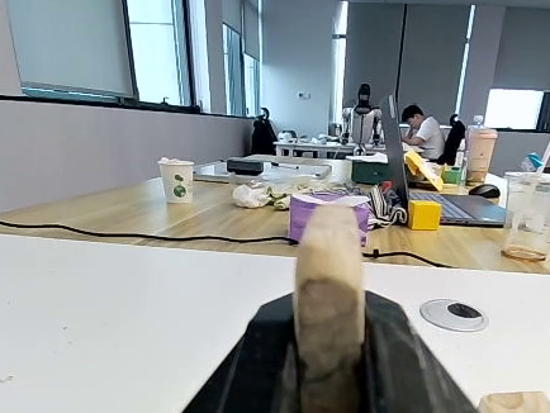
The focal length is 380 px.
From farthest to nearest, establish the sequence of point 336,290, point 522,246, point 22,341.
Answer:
point 522,246 > point 22,341 > point 336,290

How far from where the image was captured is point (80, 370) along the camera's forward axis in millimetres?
244

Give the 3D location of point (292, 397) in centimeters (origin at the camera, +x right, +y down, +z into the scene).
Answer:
(0.3, 3.2, 6.1)

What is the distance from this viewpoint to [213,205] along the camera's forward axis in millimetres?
798

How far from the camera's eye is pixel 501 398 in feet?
0.58

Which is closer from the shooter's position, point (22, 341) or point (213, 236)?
point (22, 341)

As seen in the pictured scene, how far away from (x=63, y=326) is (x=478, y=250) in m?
0.52

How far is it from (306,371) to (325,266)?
0.79 inches

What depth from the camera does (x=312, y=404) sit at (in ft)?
0.22

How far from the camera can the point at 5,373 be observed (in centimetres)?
24.5

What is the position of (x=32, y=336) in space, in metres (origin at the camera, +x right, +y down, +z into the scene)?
(-0.170, 0.093, 0.283)

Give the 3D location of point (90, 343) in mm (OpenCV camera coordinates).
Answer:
(-127, 96, 272)

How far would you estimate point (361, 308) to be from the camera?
0.06 meters

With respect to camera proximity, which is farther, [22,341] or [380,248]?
[380,248]

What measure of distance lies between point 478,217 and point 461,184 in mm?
536

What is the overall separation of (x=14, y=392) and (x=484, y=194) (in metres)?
1.02

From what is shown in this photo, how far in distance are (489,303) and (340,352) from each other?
1.035 ft

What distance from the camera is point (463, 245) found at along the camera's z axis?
562mm

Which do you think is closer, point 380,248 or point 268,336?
point 268,336

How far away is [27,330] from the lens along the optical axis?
0.29 meters

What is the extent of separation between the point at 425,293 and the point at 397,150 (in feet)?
1.65

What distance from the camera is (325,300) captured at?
63mm

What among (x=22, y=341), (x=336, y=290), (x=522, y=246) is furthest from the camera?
(x=522, y=246)
